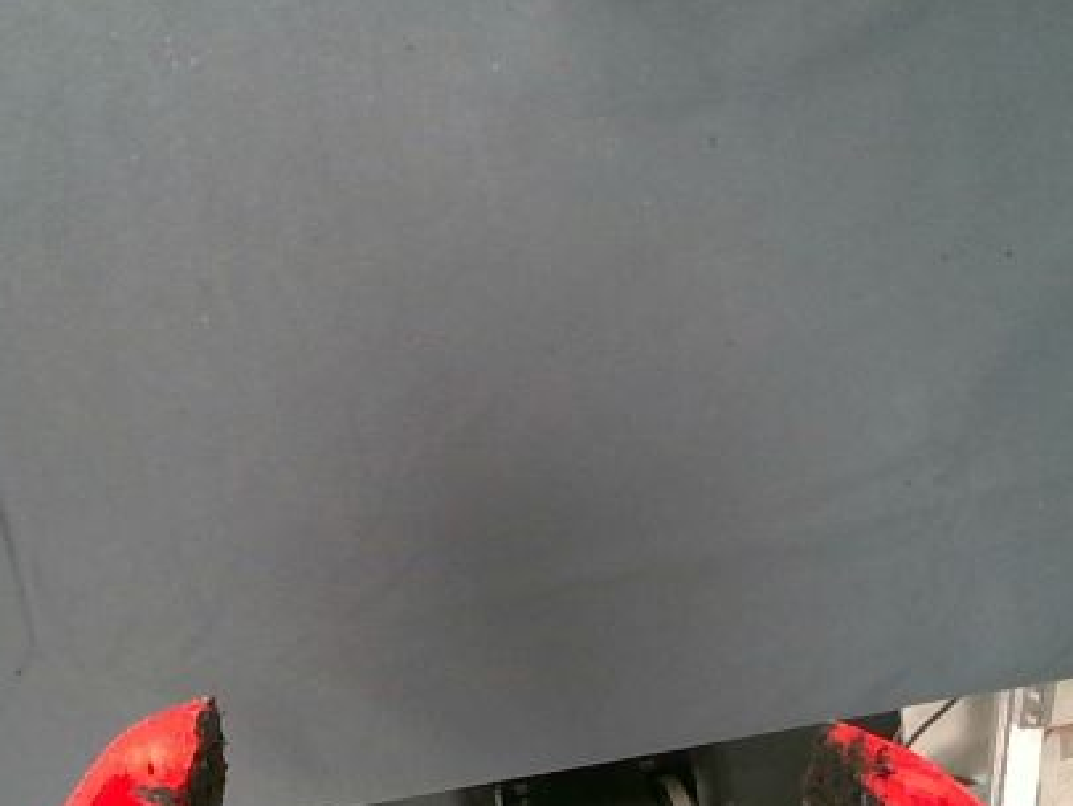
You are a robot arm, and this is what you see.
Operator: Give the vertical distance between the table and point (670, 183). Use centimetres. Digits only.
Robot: 0.0
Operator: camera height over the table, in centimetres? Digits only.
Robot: 30.1
